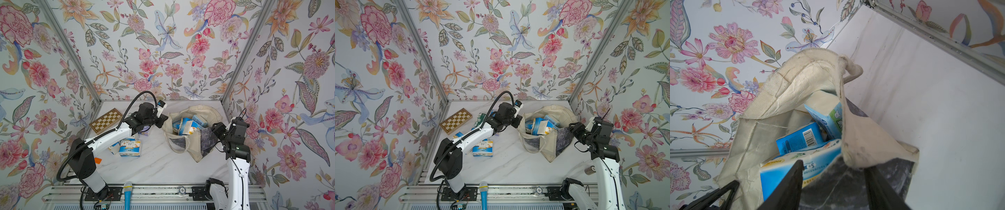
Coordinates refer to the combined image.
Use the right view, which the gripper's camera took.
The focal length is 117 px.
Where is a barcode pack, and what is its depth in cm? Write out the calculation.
Position in the image: (797, 139)
Endpoints: (777, 146), (819, 131)
Span in pixels = √((819 - 777)² + (146 - 131)²) = 45 px
Real span ≈ 9.7 cm
Depth = focal length · real span / span in pixels = 117 · 9.7 / 45 = 25.2 cm
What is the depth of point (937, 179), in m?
0.237
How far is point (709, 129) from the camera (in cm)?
65.5
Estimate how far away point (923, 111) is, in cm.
27.6
